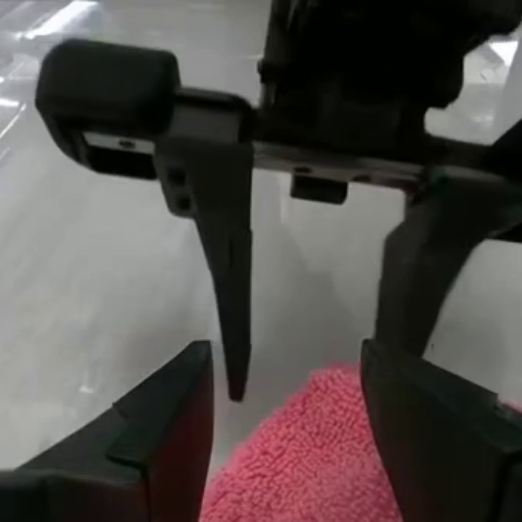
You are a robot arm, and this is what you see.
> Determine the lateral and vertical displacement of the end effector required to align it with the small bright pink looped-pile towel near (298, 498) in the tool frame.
To center the small bright pink looped-pile towel near (298, 498) on the tool axis, the gripper moves 0.8 cm to the right and 5.6 cm down.
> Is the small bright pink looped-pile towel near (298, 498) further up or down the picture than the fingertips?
In the picture, the small bright pink looped-pile towel near (298, 498) appears further down.
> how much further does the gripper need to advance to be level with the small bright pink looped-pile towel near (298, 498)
For the fingertips to be even with the small bright pink looped-pile towel near (298, 498), the arm must advance 2.1 cm.
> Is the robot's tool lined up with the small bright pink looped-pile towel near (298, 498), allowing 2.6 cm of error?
no
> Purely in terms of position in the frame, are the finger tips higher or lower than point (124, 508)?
In the frame, the finger tips appear higher than point (124, 508).
